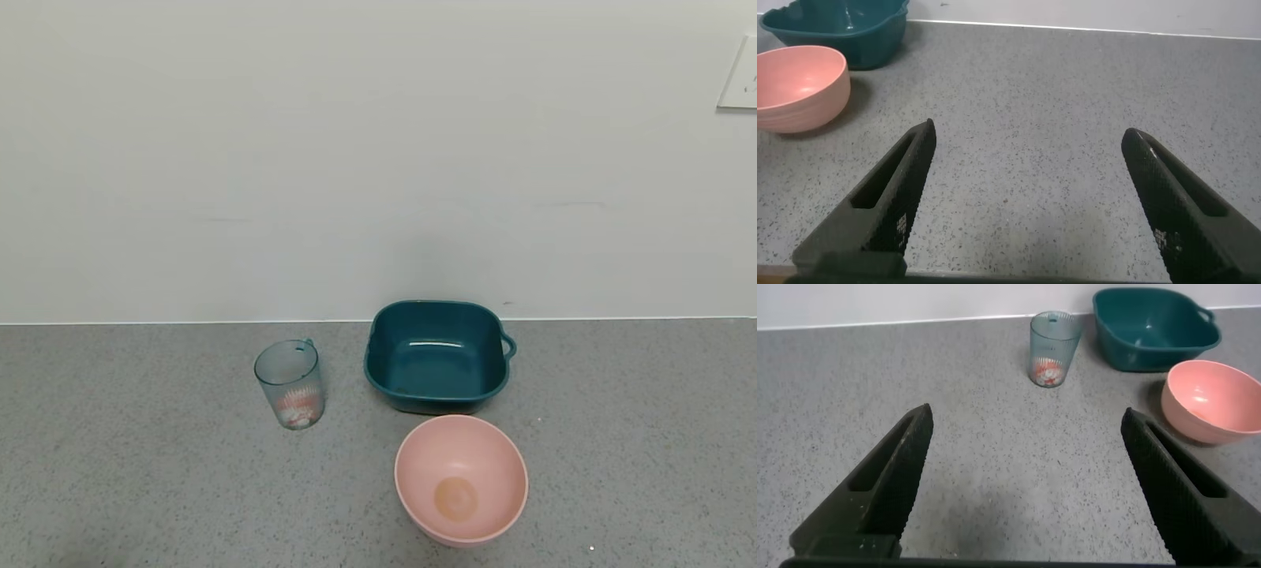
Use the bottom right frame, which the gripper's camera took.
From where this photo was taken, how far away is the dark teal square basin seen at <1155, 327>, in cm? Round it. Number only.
57
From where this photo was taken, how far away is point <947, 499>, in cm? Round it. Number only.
34
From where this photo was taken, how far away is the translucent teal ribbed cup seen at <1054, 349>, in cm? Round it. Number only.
40
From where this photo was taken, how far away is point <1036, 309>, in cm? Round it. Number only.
62
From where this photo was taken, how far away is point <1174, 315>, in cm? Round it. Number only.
53
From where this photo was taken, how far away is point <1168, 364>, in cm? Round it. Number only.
46
